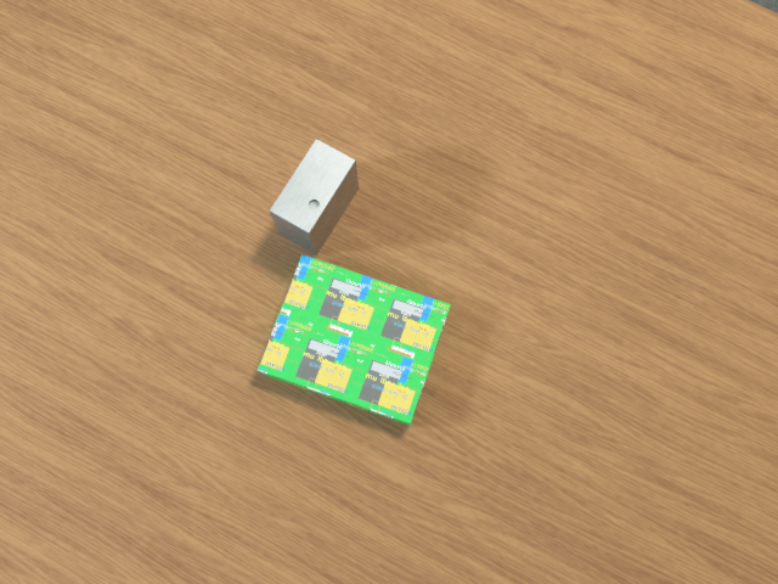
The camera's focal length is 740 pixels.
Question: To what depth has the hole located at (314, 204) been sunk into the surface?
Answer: 0.4 cm

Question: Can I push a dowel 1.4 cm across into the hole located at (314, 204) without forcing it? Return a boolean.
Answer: false

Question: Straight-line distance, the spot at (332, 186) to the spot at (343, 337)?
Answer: 13.0 cm

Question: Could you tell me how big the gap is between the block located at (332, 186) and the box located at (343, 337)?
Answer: 0.9 cm

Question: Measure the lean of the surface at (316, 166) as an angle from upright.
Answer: 90°

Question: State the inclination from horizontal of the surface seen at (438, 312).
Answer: 0°

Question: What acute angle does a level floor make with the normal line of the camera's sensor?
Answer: 77°

